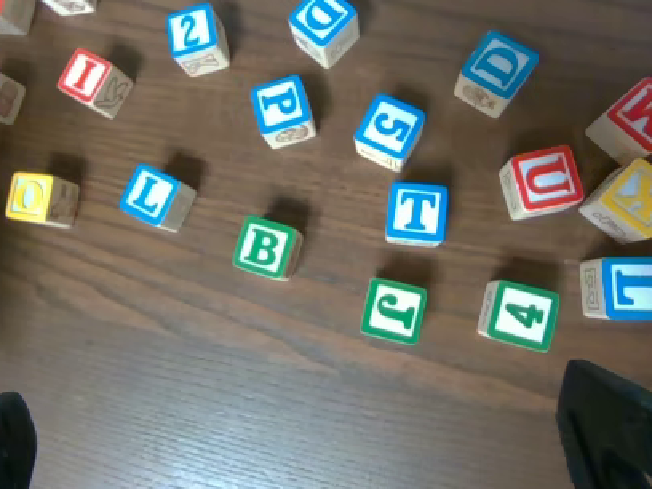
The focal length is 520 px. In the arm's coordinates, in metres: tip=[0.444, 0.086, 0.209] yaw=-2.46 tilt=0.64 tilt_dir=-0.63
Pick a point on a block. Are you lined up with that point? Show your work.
Block: pixel (640, 198)
Going straight down, the gripper lands at: (348, 356)
Gap right in the picture ≈ 0.148 m
Gap up in the picture ≈ 0.081 m
Picture right, in the arm's axes = (cos(yaw), sin(yaw)) = (cos(-2.46), sin(-2.46)) = (-0.777, -0.630)
Picture up, in the arm's axes = (-sin(yaw), cos(yaw)) = (0.630, -0.777)
Move = gap right × picture right + gap up × picture up = 0.148 × (-0.777, -0.630) + 0.081 × (0.630, -0.777) = (-0.064, -0.156) m
Goal = tip + move = (0.444, 0.086) + (-0.064, -0.156) = (0.380, -0.070) m
Distance to move = √((-0.064)² + (-0.156)²) = 0.169 m
Lined up (within 0.02 m)? 0.169 ≥ 0.02, so no
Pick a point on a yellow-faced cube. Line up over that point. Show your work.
Yellow-faced cube: pixel (43, 194)
Going straight down, the gripper lands at: (348, 356)
Gap right in the picture ≈ -0.185 m
Gap up in the picture ≈ 0.097 m
Picture right, in the arm's axes = (cos(yaw), sin(yaw)) = (cos(-2.46), sin(-2.46)) = (-0.777, -0.630)
Picture up, in the arm's axes = (-sin(yaw), cos(yaw)) = (0.630, -0.777)
Move = gap right × picture right + gap up × picture up = -0.185 × (-0.777, -0.630) + 0.097 × (0.630, -0.777) = (0.205, 0.041) m
Goal = tip + move = (0.444, 0.086) + (0.205, 0.041) = (0.649, 0.127) m
Distance to move = √(0.205² + 0.041²) = 0.209 m
Lined up before the move (within 0.02 m)? 0.209 ≥ 0.02, so no
